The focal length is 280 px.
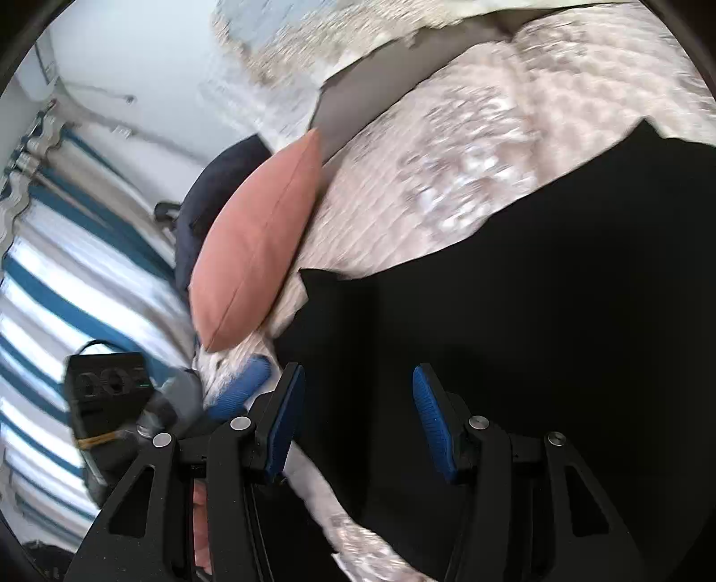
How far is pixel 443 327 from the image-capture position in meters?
0.16

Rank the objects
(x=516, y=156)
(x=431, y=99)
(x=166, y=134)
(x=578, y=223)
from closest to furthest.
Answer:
(x=578, y=223), (x=516, y=156), (x=431, y=99), (x=166, y=134)

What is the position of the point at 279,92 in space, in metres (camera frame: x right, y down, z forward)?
(-0.170, -0.459, 0.461)

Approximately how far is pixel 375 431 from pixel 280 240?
1.080ft

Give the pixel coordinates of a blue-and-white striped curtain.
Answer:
(54, 277)

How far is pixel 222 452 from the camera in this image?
6.1 centimetres

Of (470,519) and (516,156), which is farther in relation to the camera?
(516,156)

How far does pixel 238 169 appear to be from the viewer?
0.56 meters

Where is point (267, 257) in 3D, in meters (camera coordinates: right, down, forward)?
(-0.134, -0.065, 0.396)

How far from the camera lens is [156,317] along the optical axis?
1.14m

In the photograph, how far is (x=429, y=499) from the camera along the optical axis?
0.12 meters

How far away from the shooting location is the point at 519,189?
15.7 cm

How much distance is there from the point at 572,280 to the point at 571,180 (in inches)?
2.18

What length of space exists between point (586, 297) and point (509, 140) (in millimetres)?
157

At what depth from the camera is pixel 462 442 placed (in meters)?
0.07

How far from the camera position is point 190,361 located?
3.900 ft

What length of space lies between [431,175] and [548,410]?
0.21 metres

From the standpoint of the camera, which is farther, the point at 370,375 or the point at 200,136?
the point at 200,136
